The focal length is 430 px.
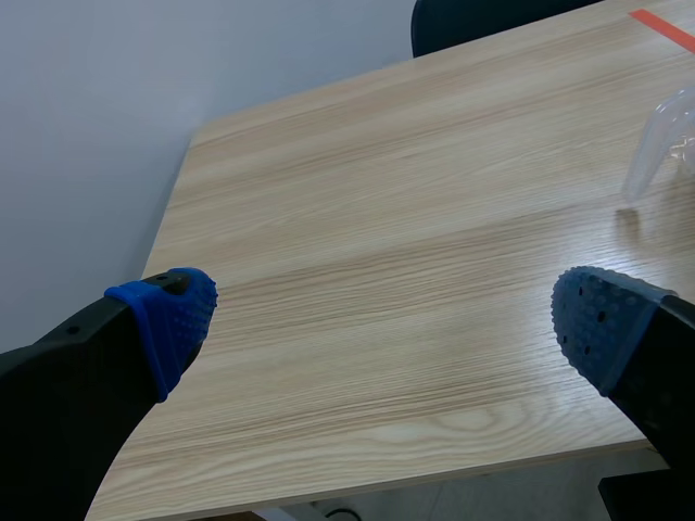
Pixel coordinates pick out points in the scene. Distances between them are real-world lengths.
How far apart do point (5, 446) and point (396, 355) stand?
0.28 metres

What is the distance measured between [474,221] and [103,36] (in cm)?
53.1

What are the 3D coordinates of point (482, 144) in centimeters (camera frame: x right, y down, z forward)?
(14.5, -13.7, 46.8)

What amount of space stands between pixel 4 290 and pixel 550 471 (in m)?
1.06

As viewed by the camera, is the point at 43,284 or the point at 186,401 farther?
the point at 43,284

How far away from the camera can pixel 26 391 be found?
60 mm

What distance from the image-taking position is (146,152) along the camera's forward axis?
63.3 cm

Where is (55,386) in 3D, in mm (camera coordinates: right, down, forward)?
(-45, 18, 65)

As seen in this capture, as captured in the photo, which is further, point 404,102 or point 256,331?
point 404,102

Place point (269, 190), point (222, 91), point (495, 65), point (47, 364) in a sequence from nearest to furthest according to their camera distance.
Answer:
point (47, 364), point (269, 190), point (495, 65), point (222, 91)

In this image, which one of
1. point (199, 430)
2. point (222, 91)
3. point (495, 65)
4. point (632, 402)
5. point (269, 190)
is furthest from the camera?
point (222, 91)

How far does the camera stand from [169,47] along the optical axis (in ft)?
2.05

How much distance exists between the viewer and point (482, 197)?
16.29 inches

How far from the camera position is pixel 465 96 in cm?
54.4

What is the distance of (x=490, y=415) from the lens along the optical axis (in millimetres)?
278

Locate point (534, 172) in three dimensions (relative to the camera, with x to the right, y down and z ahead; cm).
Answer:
(18.1, -9.6, 41.9)

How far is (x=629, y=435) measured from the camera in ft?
0.82

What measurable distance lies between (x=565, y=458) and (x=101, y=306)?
0.27 m

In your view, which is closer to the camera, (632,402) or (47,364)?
(47,364)

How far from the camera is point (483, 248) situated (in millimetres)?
372

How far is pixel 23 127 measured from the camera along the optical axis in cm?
49.7

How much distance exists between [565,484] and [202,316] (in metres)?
1.07

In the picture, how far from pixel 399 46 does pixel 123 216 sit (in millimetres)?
540
